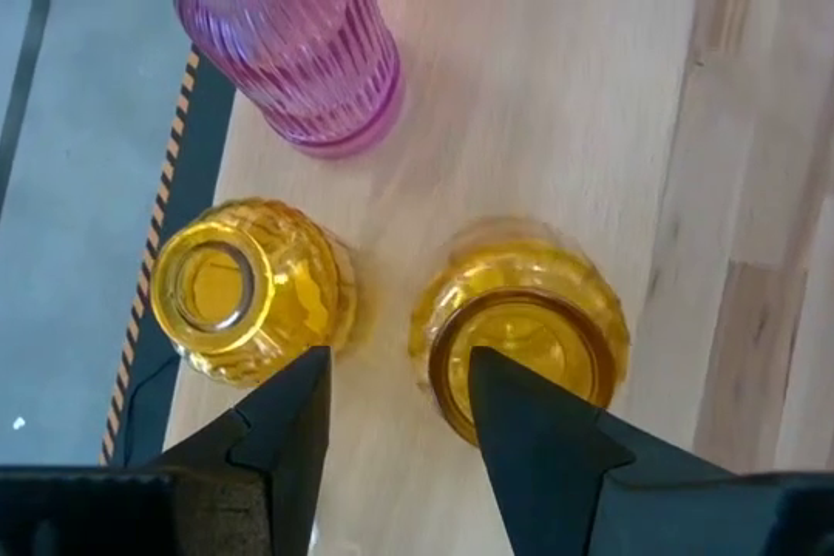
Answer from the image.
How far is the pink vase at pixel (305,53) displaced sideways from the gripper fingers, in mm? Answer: 28 mm left
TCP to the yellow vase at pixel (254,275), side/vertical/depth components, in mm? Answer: 39 mm left, 11 mm up and 30 mm forward
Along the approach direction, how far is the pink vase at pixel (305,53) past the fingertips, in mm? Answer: 76 mm
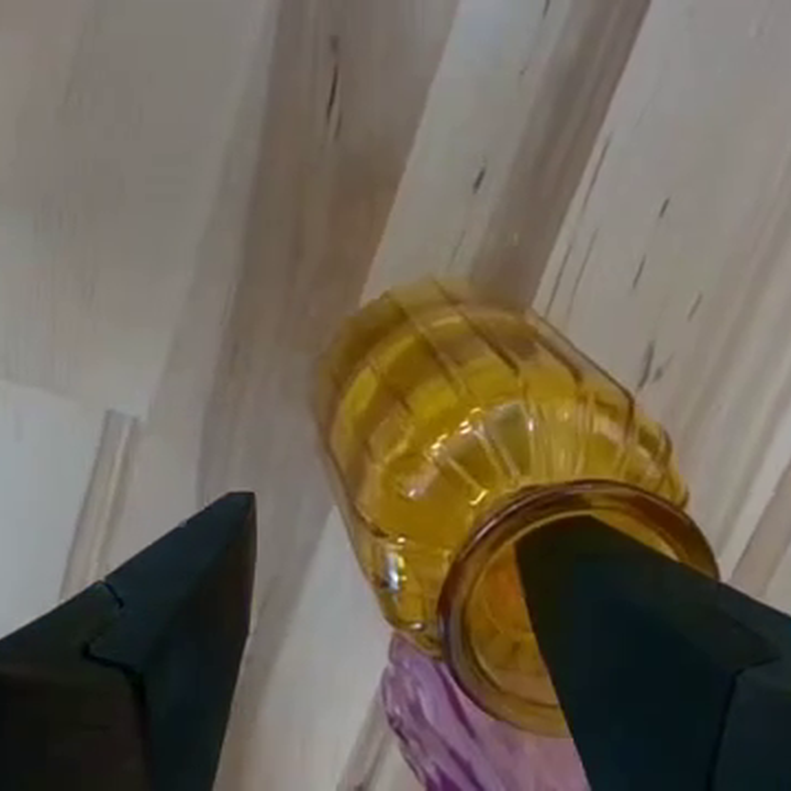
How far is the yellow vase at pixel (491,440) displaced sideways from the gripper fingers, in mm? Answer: 14 mm right
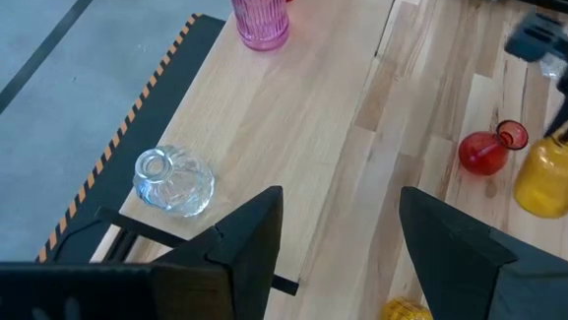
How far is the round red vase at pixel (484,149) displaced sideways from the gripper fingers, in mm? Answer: 229 mm right
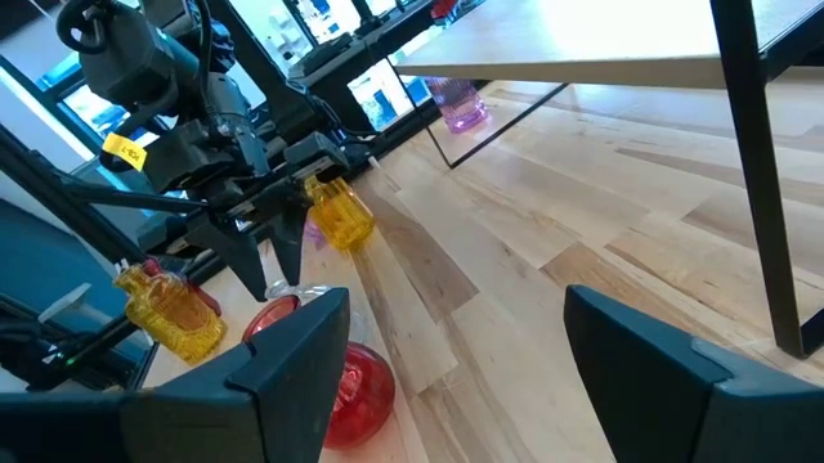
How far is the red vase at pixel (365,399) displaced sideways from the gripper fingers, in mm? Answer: 47 mm left
